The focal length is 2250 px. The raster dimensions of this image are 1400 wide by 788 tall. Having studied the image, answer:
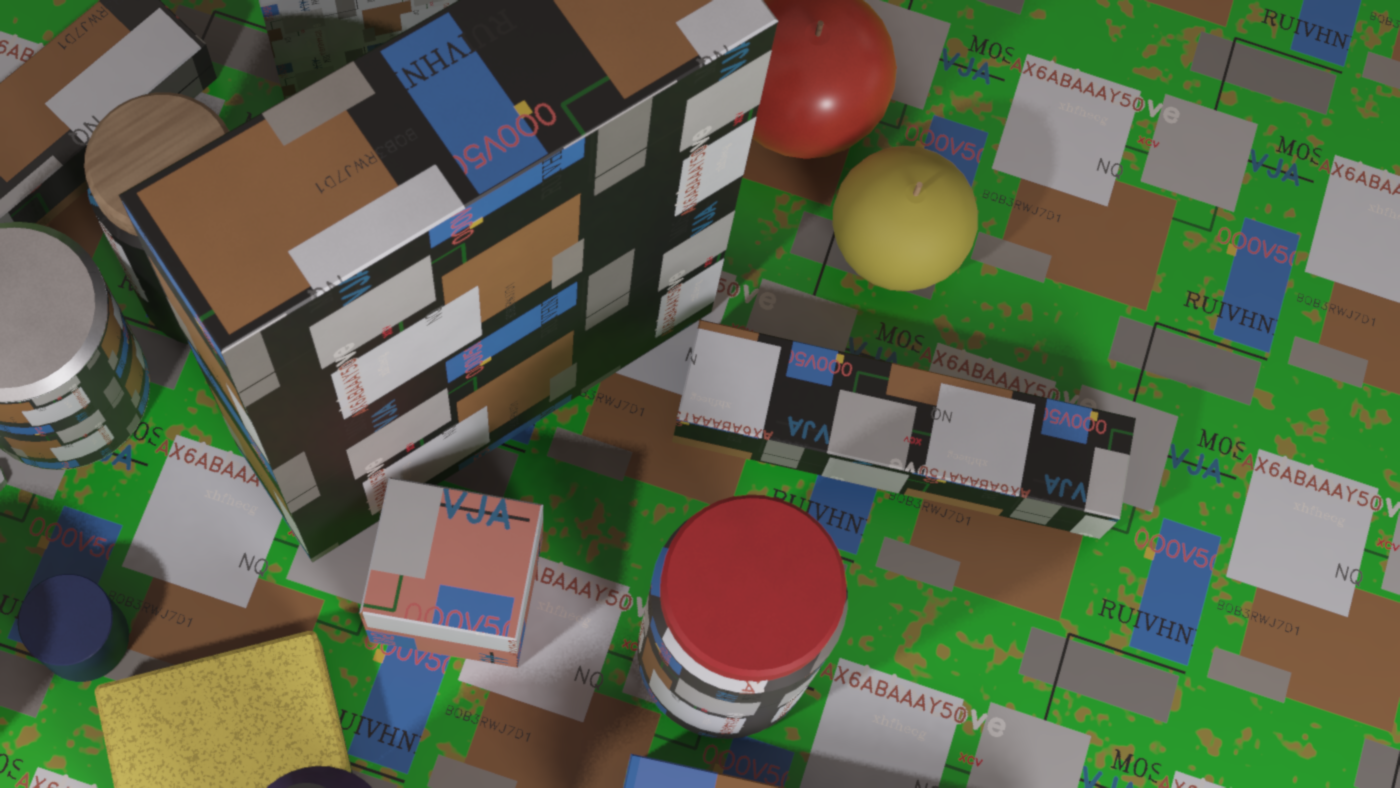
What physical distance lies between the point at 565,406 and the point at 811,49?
189mm

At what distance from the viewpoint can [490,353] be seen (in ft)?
2.80

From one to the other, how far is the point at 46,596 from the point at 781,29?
389 mm

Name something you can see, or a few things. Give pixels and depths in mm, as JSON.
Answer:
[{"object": "cylinder", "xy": [73, 627], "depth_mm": 907}, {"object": "box", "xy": [452, 572], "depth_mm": 902}]

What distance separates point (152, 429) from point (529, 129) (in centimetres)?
33.5

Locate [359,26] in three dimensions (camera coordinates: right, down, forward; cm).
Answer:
(-14.7, -15.9, 97.2)

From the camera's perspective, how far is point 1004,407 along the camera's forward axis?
965 mm

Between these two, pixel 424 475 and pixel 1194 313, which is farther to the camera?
pixel 1194 313

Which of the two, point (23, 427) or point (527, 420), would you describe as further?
point (527, 420)

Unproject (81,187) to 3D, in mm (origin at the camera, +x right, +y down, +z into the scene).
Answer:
(-275, -92, 997)

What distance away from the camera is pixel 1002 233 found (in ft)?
3.38

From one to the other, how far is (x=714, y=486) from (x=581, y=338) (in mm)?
109

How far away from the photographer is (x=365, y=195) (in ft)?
2.30

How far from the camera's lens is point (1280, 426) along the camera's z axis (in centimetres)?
101.1

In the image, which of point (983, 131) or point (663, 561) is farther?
point (983, 131)

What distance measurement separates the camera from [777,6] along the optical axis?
98.0 centimetres

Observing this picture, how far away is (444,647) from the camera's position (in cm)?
93.6

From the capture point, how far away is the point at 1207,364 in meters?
1.02
